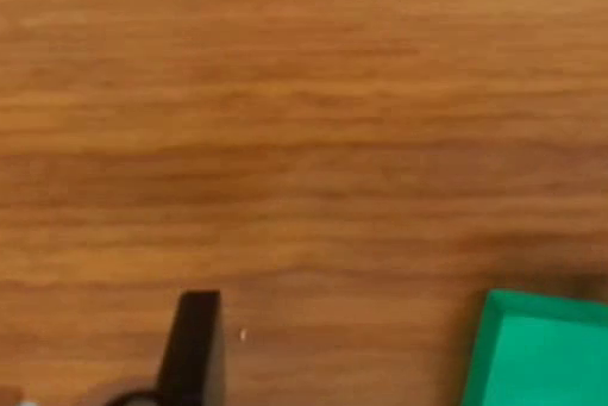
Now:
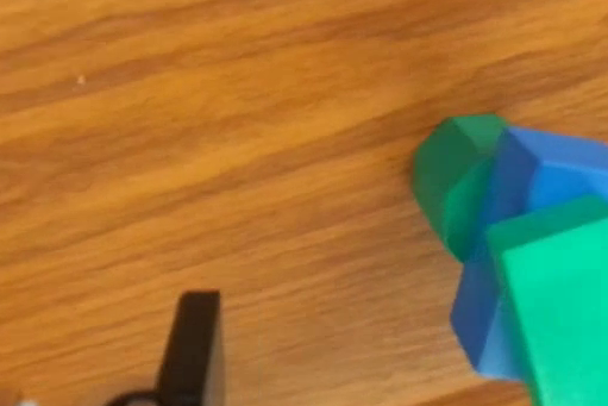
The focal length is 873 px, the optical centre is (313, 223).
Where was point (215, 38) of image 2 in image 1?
[431, 323]
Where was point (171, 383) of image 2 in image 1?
on the gripper
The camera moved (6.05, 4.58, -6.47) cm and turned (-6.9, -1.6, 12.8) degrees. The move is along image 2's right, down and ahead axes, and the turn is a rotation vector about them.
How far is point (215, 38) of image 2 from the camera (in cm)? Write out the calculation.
Same point in image 1: (431, 323)
Lens distortion: small
Without the rotation = (431, 323) rotated by (6.9, 1.6, -12.8) degrees = (463, 187)
Disparity in x = 463 - 215 = 248 px
Pixels from centre = 463 - 313 = 150 px
Depth = (focal length * move right - pixels from centre * move ahead) / disparity = (873 * 6.05 - 150 * (-6.47)) / 248 = (5281.65 - (-970.5)) / 248 = 6252.15 / 248 = 25.2 cm
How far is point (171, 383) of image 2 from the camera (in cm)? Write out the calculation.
Same point in image 1: it moves with the camera, so can't triangulate
Estimated depth: about 12.4 cm
